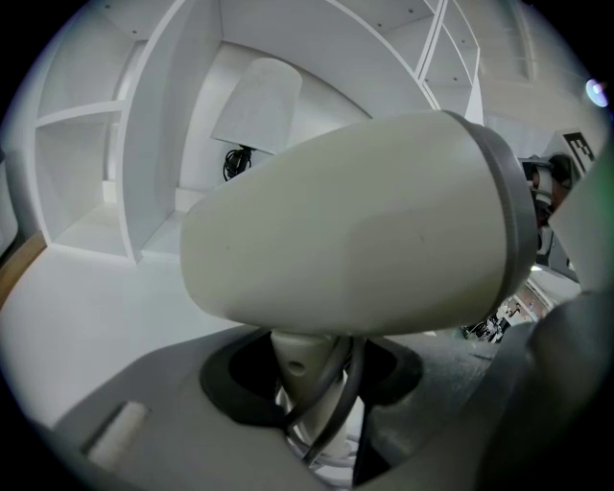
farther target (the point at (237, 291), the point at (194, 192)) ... the point at (194, 192)
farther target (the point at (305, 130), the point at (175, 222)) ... the point at (305, 130)
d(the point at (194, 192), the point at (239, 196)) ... 0.411 m
